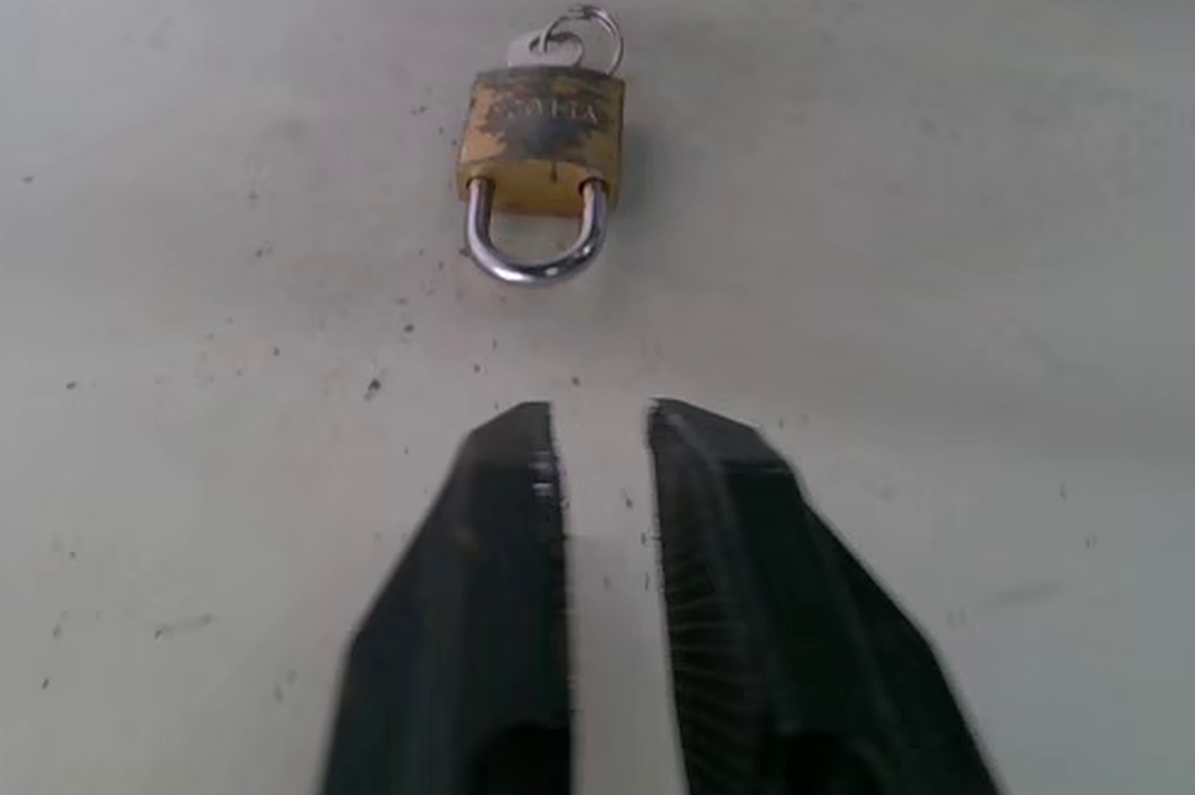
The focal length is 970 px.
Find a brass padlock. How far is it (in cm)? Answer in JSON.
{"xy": [543, 128], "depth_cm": 14.3}
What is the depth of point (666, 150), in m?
0.152
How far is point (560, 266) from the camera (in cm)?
13.5
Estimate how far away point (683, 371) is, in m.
0.127
